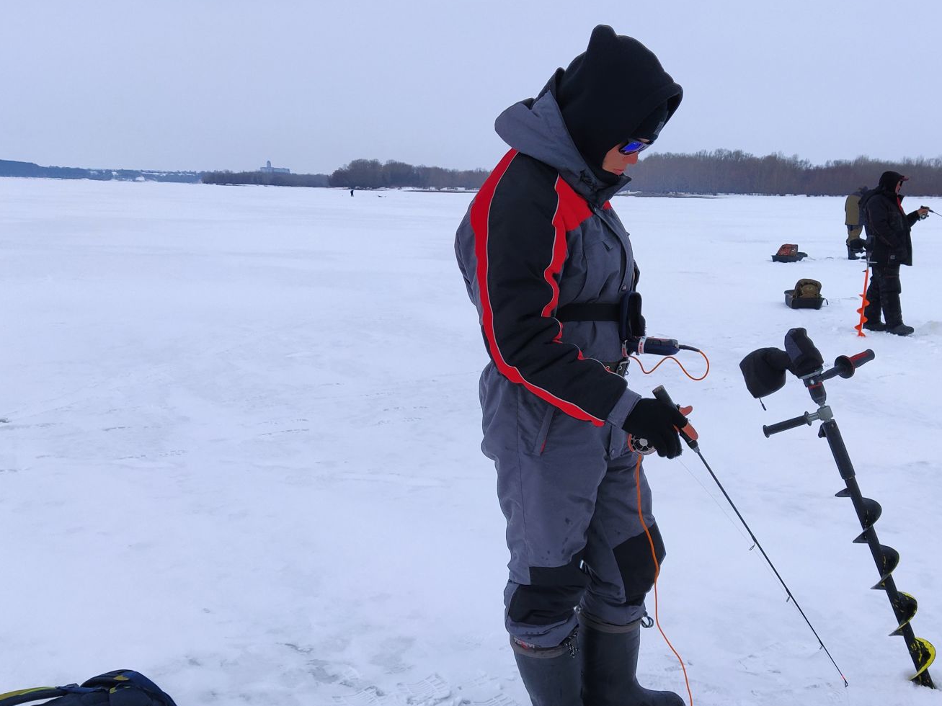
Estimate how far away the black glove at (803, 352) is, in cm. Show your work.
Edges: (793, 328), (810, 374)
Actual span ≈ 13.9 cm
Span in the image = √((810 − 793)² + (374 − 328)²) = 49 px
Focal length ≈ 800 px
Distance from the camera = focal length × actual span / span in the image = 800 × 13.9 / 49 = 226.9 cm
